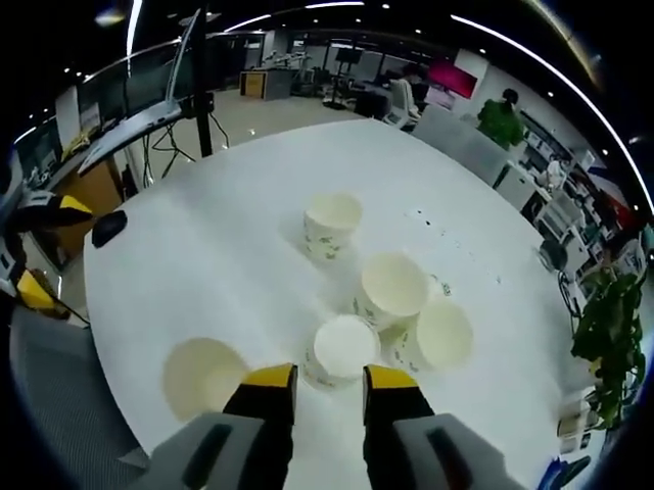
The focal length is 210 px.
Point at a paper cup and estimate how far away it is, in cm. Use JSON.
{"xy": [332, 216], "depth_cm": 24.0}
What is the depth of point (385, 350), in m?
0.24
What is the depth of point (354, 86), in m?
2.96
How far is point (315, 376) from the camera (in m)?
0.17
